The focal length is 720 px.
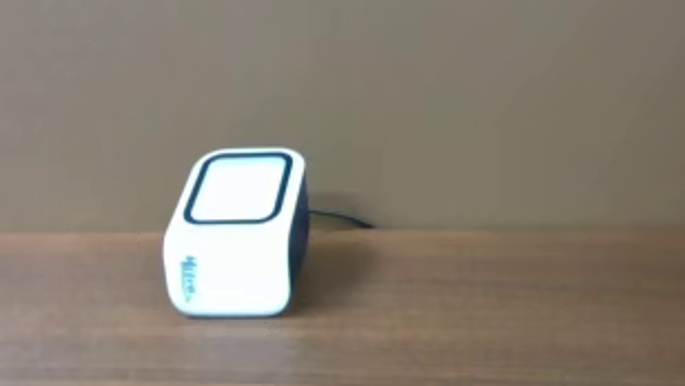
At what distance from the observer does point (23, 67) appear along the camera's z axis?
2.153 ft

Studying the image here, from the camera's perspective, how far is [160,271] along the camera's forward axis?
0.602m

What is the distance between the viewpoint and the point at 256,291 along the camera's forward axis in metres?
0.508

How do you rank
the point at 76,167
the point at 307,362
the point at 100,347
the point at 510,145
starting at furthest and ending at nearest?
1. the point at 76,167
2. the point at 510,145
3. the point at 100,347
4. the point at 307,362

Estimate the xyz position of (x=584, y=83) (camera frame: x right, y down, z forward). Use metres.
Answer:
(0.195, -0.088, 0.570)

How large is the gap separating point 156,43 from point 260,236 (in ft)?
0.714

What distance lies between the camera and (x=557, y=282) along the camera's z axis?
1.714ft

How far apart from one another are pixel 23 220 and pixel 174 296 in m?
0.270

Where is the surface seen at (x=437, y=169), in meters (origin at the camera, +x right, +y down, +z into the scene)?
(0.084, -0.019, 0.620)

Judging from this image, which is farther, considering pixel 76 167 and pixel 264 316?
pixel 76 167

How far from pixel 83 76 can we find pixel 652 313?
50.1 centimetres

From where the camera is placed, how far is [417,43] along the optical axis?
0.585 m

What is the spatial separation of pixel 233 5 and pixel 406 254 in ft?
0.800

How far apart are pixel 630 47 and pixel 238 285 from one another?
0.351 meters

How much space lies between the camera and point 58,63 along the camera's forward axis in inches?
25.52

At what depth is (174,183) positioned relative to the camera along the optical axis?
2.200 feet

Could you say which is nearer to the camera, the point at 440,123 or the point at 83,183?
the point at 440,123

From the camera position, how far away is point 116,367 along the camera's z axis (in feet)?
1.559

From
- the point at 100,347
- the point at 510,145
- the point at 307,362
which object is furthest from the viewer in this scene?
the point at 510,145

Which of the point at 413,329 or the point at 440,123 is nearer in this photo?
the point at 413,329

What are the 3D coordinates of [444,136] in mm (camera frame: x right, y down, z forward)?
(88, -47, 608)

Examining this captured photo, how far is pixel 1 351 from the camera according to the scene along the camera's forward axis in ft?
1.669

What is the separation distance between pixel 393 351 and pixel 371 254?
148 millimetres
